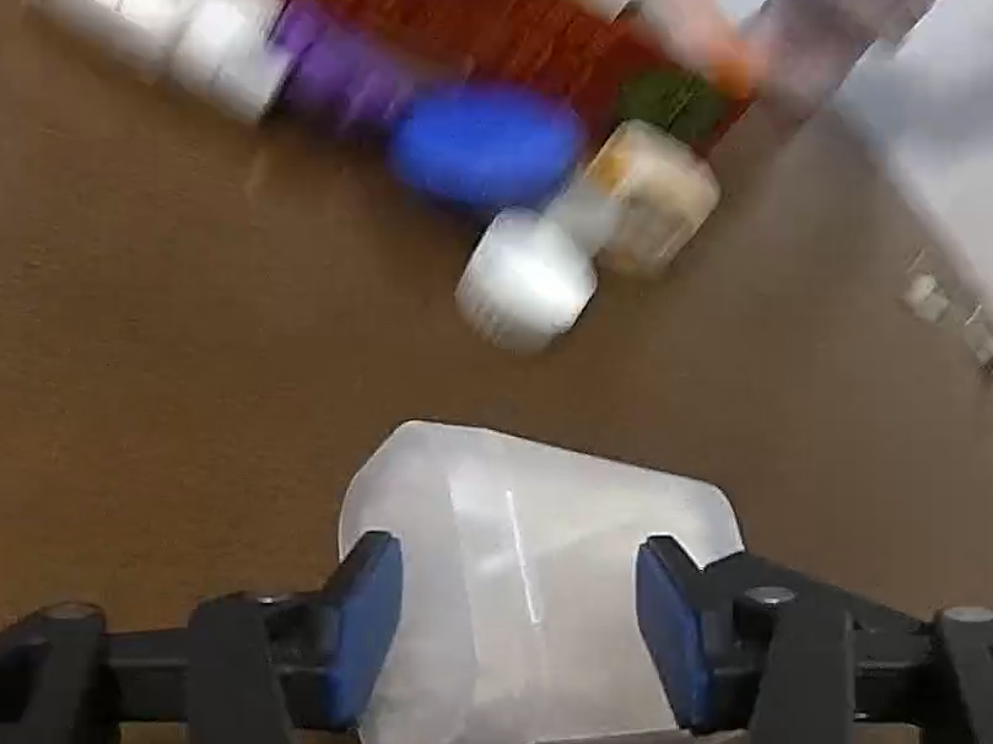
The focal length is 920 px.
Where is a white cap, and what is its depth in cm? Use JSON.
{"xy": [528, 282], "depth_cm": 29.4}
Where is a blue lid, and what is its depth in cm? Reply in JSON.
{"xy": [486, 150], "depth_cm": 31.2}
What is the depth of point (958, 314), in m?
0.657
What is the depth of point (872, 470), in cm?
38.9
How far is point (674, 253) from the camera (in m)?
0.385
